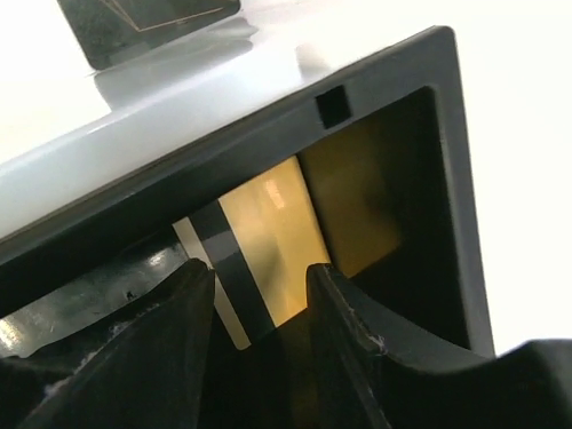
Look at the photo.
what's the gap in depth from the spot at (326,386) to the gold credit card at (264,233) about 6.6 cm
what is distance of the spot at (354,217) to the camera about 15.8 cm
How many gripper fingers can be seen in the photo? Two
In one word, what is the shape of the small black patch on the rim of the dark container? Square
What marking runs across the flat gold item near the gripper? A black stripe
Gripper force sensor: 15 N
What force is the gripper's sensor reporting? 15 N
